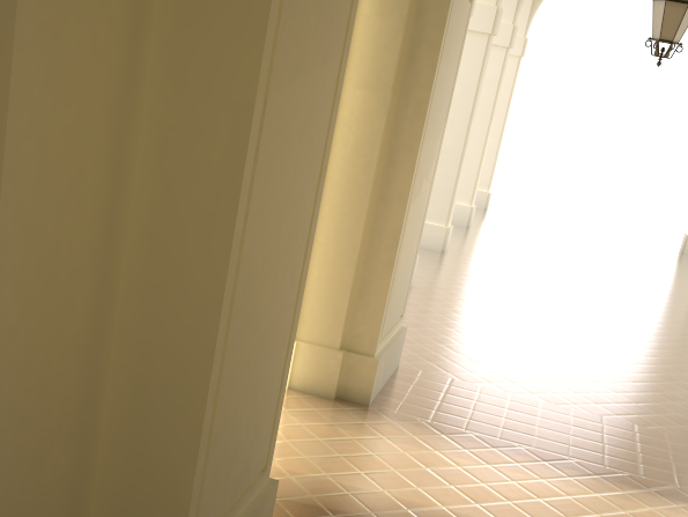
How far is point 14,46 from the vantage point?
309 centimetres

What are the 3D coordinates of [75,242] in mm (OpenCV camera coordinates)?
(-985, -57, 3726)

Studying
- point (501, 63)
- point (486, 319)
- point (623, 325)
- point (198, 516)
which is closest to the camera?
point (198, 516)

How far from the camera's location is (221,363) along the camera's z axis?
4312mm

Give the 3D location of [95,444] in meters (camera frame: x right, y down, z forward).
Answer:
(-1.07, 0.80, 4.28)

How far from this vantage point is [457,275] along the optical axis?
51.3 feet

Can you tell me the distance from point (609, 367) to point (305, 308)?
4701mm

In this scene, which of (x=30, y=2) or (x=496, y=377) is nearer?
(x=30, y=2)

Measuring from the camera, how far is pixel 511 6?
2053 cm

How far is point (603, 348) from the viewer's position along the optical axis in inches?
499

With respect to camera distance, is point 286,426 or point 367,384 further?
point 367,384

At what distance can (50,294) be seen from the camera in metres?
3.61

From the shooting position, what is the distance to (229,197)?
159 inches

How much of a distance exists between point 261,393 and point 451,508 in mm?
2376

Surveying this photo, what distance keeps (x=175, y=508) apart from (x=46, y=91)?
1.90 m

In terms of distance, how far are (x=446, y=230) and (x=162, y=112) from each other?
1370 centimetres

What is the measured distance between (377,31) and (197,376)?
15.4ft

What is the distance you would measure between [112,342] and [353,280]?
14.6 feet

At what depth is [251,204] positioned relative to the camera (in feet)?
13.8

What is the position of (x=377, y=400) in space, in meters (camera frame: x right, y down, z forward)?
(0.30, 1.26, 8.90)

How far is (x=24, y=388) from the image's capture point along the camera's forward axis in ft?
11.7

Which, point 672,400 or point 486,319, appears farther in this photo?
point 486,319

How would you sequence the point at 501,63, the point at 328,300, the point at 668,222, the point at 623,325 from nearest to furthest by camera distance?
1. the point at 328,300
2. the point at 623,325
3. the point at 501,63
4. the point at 668,222
